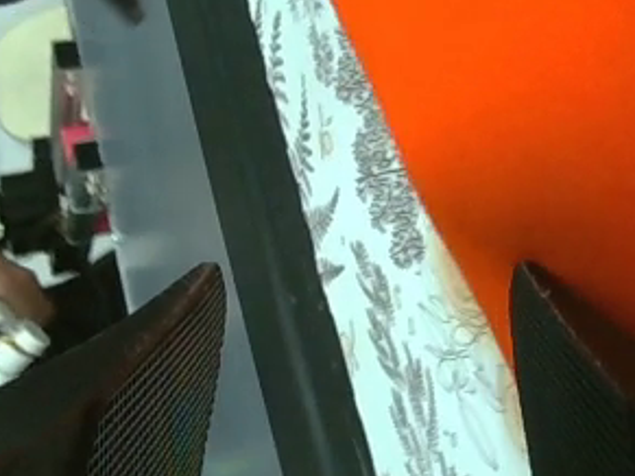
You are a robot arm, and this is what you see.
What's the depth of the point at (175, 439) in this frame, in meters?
0.118
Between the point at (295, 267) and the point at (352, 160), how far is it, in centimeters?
8.2
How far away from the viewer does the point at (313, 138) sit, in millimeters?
303
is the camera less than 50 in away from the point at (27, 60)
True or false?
False
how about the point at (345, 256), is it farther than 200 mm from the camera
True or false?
True
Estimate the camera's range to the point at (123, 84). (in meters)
0.637
